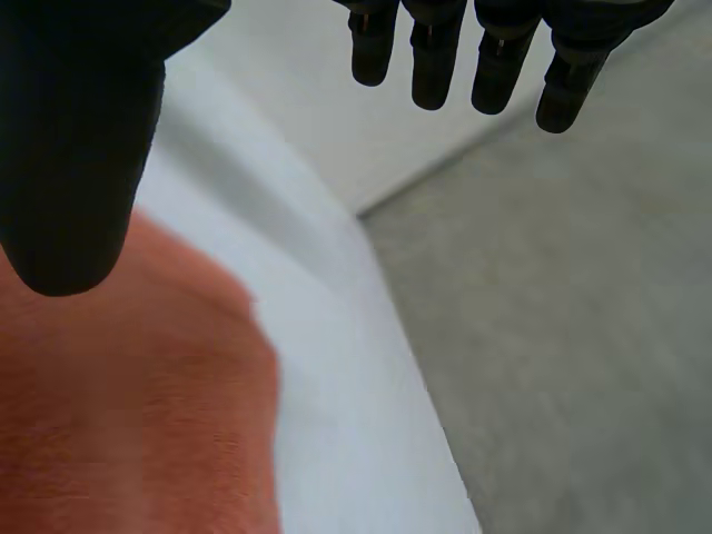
viewer distance to the point at (620,289) ... 23.0 inches
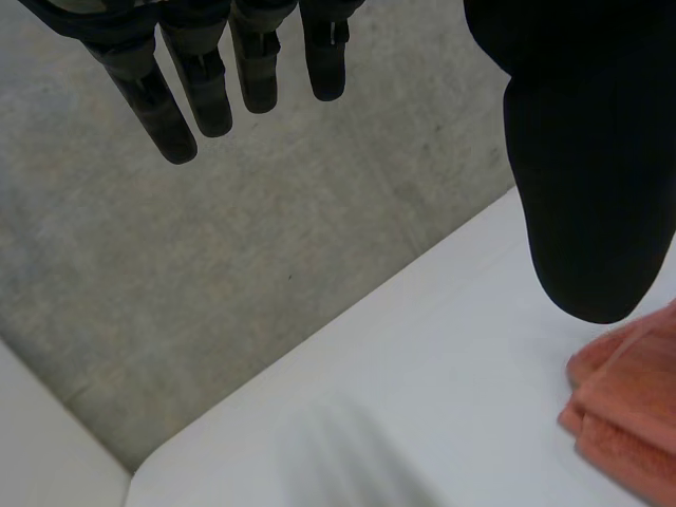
viewer distance to the point at (405,364) ... 18.3 inches
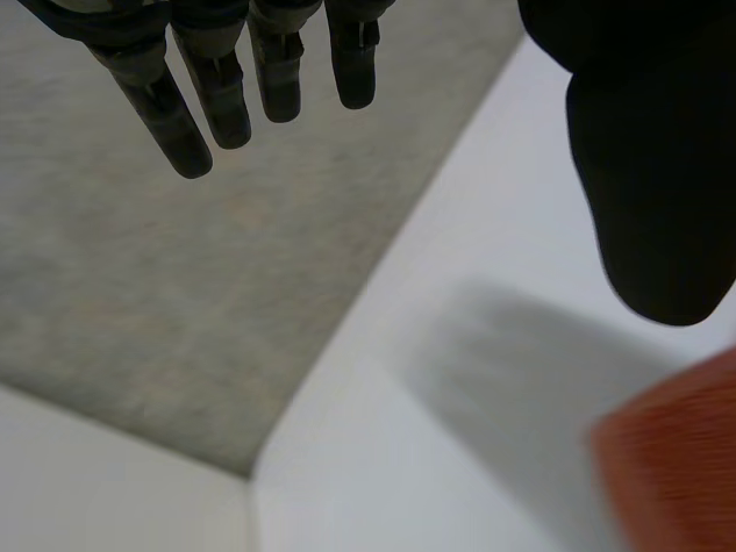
viewer distance to the point at (92,129) ... 16.0 inches
